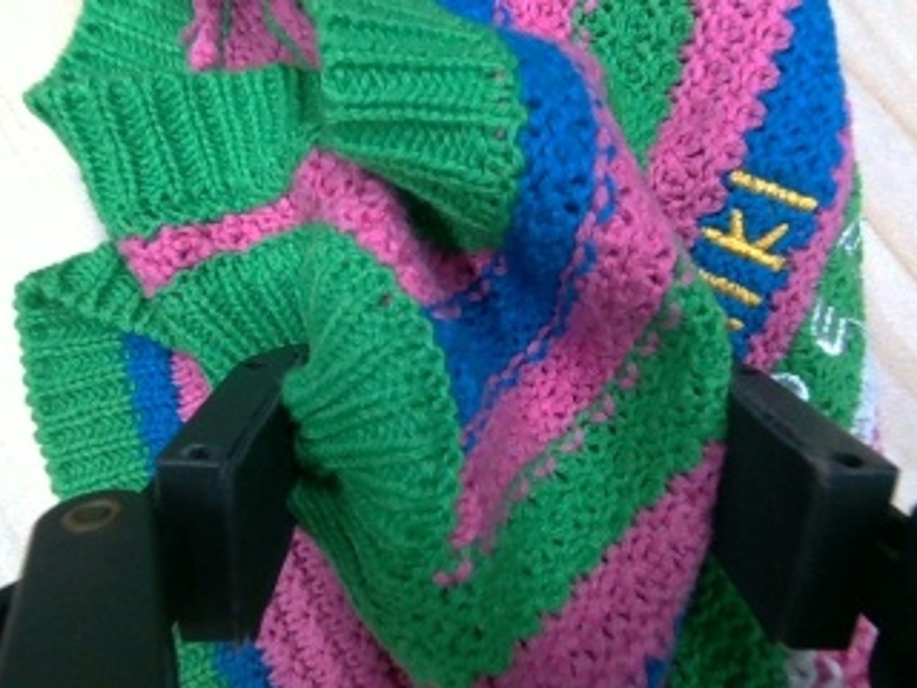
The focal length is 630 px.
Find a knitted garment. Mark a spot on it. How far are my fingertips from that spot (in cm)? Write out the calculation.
Where the fingertips would meet: pixel (478, 380), depth ≈ 11.2 cm
Knitted garment: pixel (508, 196), depth ≈ 7.1 cm
Forward = object depth − fingertip depth = 7.1 − 11.2 = -4.1 cm
Right of the fingertips ≈ 0.0 cm
Down from the fingertips ≈ -2.3 cm
Straight-line distance = √(forward² + right² + down²) = √((-4.1)² + 0.0² + (-2.3)²) = 4.7 cm
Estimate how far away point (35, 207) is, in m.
0.115
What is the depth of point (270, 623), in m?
0.090
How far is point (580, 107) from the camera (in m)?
0.071
